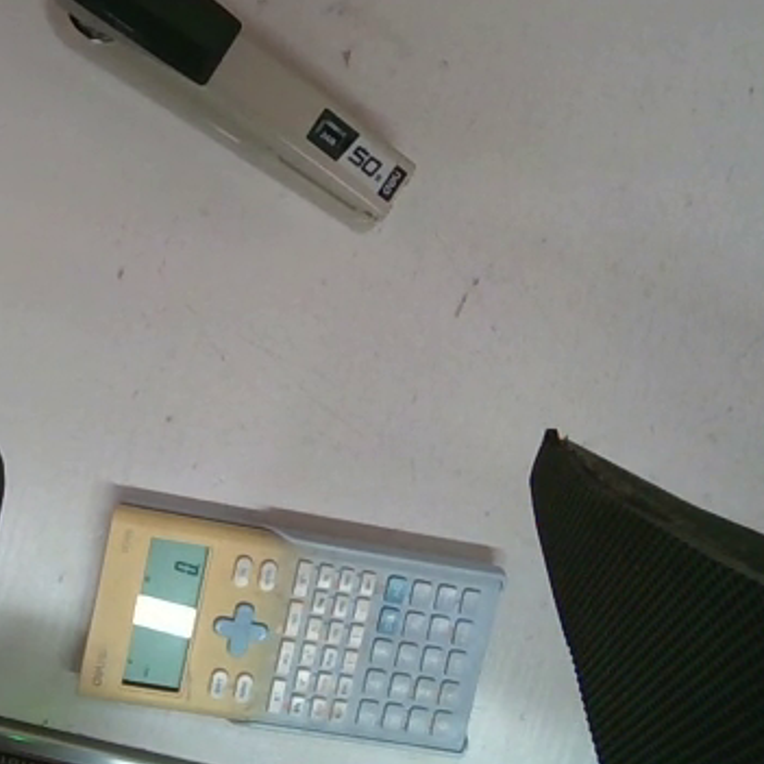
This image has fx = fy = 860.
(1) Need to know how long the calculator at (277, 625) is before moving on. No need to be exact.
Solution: Around 157 mm long.
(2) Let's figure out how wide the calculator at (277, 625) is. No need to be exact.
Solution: Probably around 79 mm.
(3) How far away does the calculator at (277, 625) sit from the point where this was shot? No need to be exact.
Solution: 337 mm.
